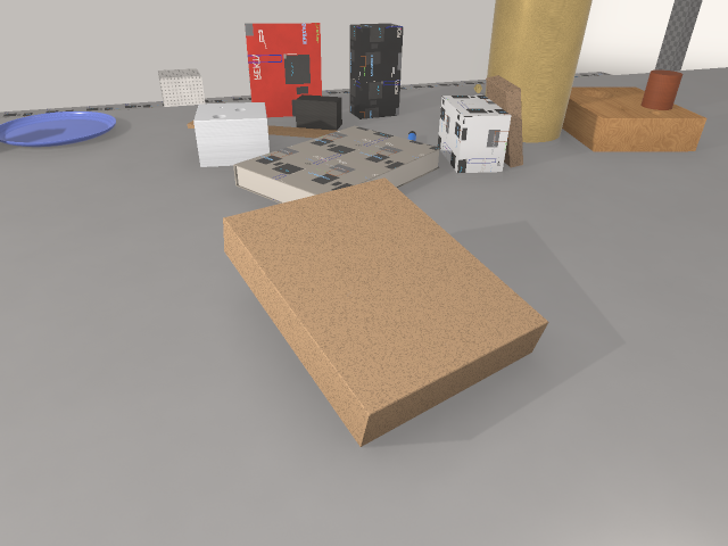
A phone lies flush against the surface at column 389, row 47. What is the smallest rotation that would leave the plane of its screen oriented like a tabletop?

90 deg

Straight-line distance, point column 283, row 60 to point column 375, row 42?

13.2 cm

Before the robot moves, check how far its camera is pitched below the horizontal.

31 deg

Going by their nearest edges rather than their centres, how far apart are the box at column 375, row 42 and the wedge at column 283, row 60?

4.3 cm

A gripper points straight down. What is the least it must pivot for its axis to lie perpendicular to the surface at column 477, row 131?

90 deg

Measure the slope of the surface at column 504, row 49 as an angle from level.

89 deg

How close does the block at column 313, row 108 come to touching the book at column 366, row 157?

5.9 cm

